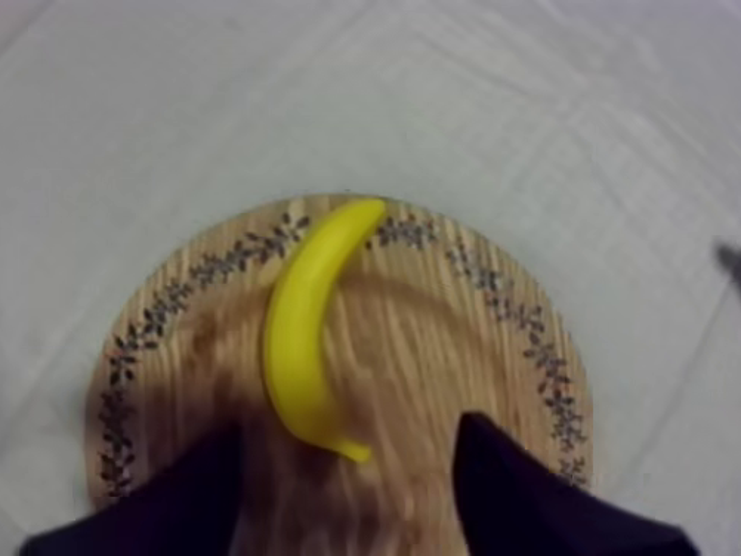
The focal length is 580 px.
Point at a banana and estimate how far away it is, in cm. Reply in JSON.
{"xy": [302, 398], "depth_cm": 32.3}
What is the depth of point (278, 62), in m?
0.389
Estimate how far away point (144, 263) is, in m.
0.367
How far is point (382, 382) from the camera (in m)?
0.341
